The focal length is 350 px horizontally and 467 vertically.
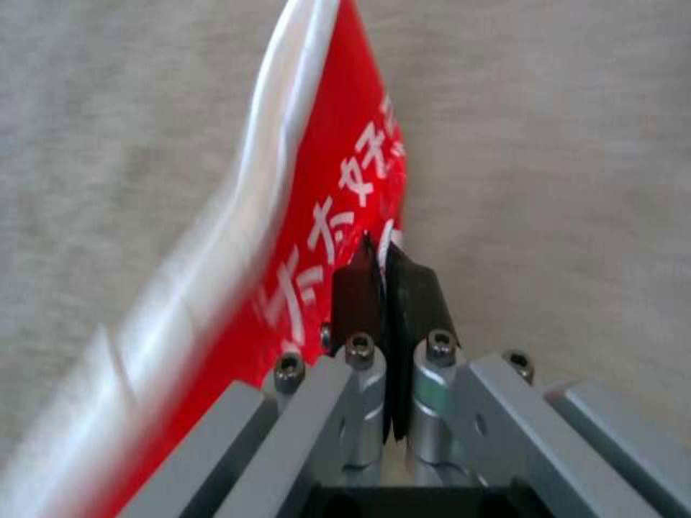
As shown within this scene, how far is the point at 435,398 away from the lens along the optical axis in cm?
9.0

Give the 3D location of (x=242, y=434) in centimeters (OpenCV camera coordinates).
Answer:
(-2.1, 2.6, 7.1)

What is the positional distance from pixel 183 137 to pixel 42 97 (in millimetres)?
107

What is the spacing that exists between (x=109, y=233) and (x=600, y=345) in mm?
261

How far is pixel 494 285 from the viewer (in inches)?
6.66

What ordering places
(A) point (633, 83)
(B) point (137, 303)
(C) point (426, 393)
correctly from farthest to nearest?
(B) point (137, 303) → (A) point (633, 83) → (C) point (426, 393)

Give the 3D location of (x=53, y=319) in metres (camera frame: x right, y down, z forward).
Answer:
(-0.176, 0.027, 0.209)

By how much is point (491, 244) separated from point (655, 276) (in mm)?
65

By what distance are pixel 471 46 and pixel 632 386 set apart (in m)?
0.139

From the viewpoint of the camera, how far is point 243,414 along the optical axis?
7.4 centimetres

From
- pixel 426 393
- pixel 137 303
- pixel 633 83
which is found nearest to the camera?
pixel 426 393

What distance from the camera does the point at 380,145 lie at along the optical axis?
15.9 cm

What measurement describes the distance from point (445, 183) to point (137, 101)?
18.8 cm

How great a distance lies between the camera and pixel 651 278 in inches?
5.79

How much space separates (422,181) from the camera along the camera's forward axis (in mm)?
179

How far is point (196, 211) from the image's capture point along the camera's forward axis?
0.199 m

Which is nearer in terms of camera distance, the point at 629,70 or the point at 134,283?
the point at 629,70

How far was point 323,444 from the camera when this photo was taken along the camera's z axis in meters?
0.070

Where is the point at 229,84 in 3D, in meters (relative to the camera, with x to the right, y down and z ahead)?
(-0.068, -0.077, 0.203)

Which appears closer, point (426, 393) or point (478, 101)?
point (426, 393)

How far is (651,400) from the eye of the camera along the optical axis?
143 mm

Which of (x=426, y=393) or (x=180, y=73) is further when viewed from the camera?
(x=180, y=73)

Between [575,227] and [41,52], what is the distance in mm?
327
